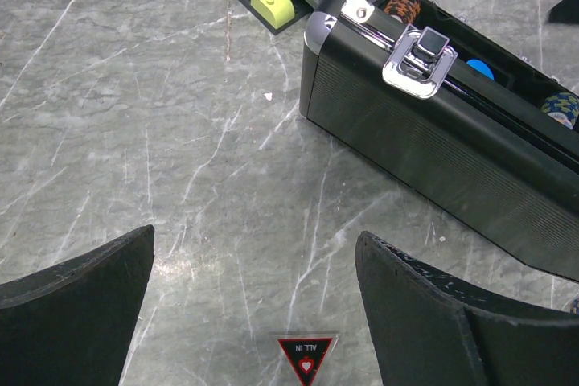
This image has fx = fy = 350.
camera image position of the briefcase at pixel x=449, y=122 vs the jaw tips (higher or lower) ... Higher
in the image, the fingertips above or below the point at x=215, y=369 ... Above
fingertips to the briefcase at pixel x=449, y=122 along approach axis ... 57 mm
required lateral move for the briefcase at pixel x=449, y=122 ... Right
